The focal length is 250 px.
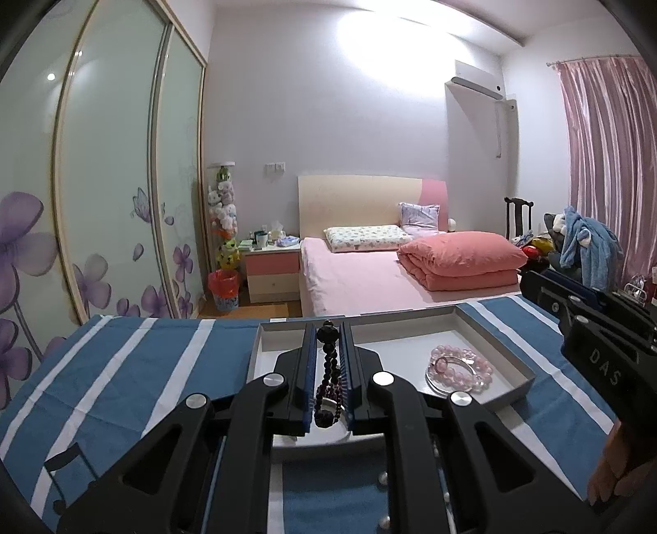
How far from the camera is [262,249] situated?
1.97 metres

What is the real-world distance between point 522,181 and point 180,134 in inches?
141.45

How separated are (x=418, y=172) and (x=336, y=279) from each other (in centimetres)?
158.8

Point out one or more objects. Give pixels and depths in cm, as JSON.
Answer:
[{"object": "tray", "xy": [509, 362], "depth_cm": 25.8}]

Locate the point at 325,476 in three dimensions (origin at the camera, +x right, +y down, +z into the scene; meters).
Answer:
(-0.002, 0.183, 0.165)

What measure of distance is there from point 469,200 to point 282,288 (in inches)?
86.92

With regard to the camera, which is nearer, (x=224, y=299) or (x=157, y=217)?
(x=157, y=217)

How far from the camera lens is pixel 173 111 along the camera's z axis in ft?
4.21

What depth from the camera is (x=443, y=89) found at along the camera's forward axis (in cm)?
205.5

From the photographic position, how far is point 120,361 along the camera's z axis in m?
0.28

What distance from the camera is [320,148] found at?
211.5 cm

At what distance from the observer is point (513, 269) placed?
1.22 meters

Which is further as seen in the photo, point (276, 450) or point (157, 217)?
point (157, 217)

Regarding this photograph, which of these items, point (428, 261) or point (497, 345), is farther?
point (428, 261)

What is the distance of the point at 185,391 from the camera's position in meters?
0.25

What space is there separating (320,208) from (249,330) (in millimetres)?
1912

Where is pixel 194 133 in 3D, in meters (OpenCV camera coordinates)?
(-1.155, -1.156, 1.754)

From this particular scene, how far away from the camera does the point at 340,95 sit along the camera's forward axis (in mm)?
1980
